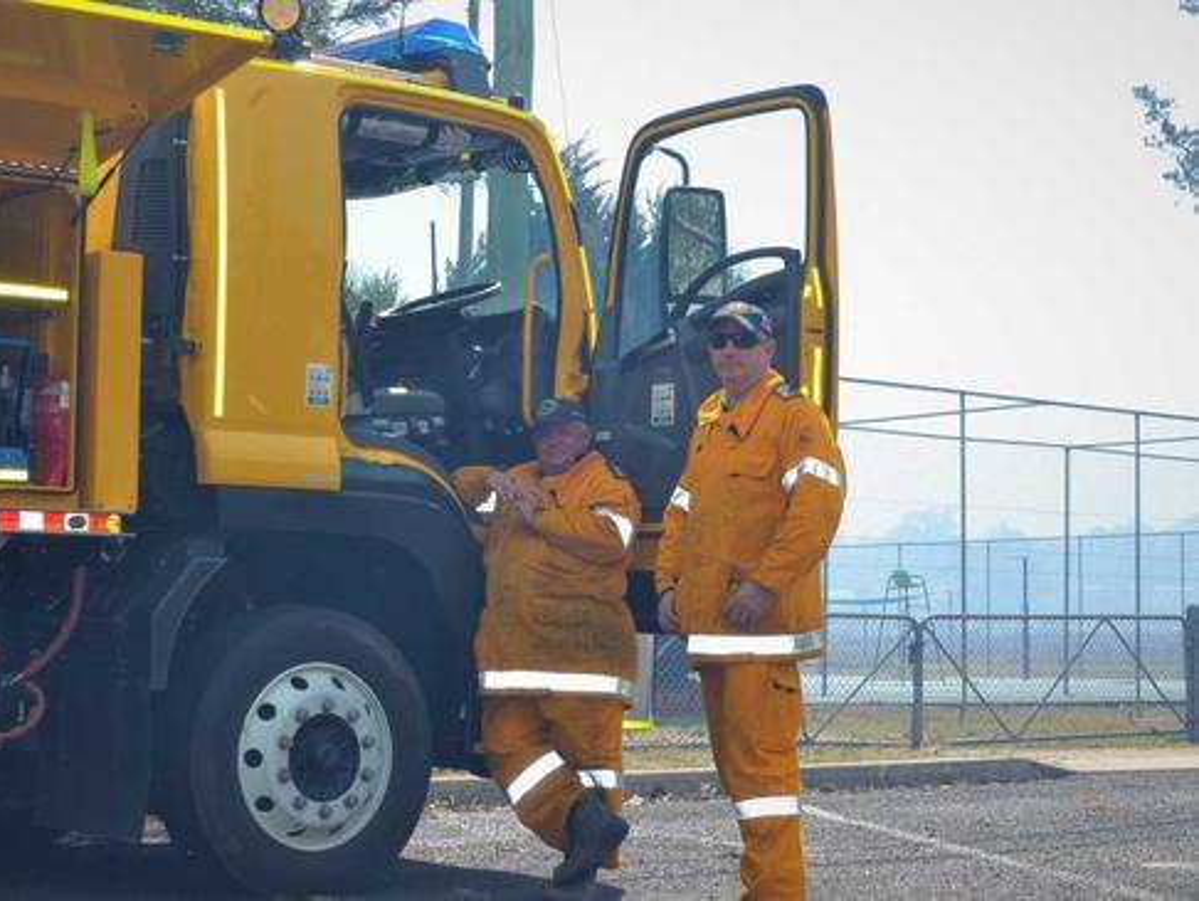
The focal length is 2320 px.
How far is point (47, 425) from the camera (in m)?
7.59
